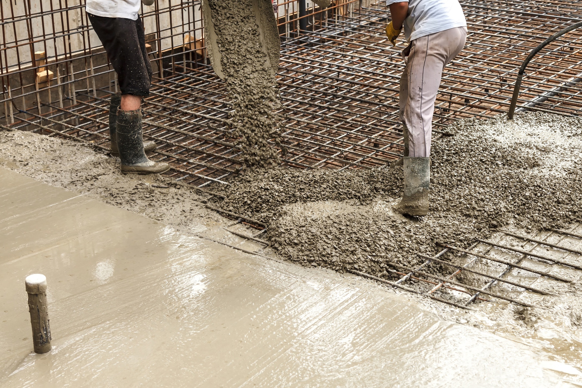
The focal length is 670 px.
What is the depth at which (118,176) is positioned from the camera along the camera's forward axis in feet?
12.7

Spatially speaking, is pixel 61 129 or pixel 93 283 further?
pixel 61 129

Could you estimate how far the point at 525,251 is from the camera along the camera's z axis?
2962mm

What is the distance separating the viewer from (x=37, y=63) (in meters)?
5.17

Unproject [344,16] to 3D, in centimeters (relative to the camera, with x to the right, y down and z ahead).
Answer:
(58, -193, 732)

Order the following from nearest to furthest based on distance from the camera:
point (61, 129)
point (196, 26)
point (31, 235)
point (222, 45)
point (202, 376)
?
point (202, 376) < point (31, 235) < point (222, 45) < point (61, 129) < point (196, 26)

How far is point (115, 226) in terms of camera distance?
130 inches

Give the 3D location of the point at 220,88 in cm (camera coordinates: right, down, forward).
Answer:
(-55, -83, 533)

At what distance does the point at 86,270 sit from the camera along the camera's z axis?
2.91m

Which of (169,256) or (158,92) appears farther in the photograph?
(158,92)

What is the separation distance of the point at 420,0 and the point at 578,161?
4.73 ft

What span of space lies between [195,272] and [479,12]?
563 cm

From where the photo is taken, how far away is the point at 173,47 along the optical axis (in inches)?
220

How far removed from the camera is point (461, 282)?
284cm

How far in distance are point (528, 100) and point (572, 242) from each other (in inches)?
87.6

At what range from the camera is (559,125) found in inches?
175

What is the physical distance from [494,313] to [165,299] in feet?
4.21

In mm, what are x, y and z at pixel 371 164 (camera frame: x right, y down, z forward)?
(491, -180, 4096)

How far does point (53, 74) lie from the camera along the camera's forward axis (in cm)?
531

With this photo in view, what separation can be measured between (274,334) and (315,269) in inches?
20.3

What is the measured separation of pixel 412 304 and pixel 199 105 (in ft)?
9.53

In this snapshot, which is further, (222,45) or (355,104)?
(355,104)

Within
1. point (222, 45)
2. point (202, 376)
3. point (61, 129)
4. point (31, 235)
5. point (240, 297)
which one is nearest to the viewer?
point (202, 376)
